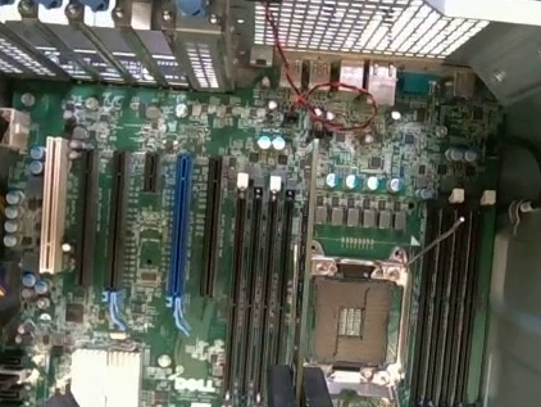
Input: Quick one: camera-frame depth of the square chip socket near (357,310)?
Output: approximately 33.0 centimetres
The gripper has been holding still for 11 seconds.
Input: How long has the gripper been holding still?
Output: 11 seconds
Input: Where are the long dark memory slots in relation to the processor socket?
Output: The memory slots are on both the left and right sides of the processor socket.
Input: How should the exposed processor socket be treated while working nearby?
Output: Avoid touching or bumping the contacts inside it, because they are easily damaged.
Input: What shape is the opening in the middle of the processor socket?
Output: Roughly rectangular
